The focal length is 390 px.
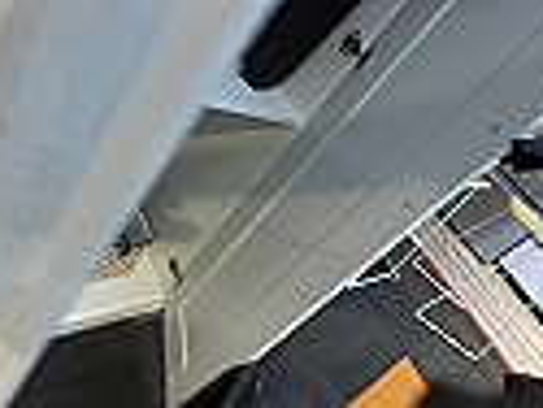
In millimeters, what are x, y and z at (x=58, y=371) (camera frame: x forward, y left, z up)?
(1026, 541, -428)

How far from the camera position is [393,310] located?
6.573 feet

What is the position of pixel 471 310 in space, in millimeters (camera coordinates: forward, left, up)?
(2491, -1339, -714)

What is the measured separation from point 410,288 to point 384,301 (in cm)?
33.6

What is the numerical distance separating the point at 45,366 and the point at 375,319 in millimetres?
1385

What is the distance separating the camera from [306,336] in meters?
1.553

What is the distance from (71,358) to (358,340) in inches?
44.47

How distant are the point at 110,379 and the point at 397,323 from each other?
4.566 feet

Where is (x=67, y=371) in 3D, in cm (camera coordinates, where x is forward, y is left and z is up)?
(103.8, 52.5, -43.4)

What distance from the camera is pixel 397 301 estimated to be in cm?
208.6

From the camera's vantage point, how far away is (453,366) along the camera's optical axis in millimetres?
1934

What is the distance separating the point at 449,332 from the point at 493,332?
1.744 feet

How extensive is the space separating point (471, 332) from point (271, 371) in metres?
1.562

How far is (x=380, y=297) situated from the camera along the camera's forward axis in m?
2.016

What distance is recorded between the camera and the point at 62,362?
41.19 inches

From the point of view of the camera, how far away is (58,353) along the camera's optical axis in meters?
1.055

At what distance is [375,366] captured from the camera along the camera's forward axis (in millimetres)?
1636

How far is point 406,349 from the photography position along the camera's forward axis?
182.5 cm
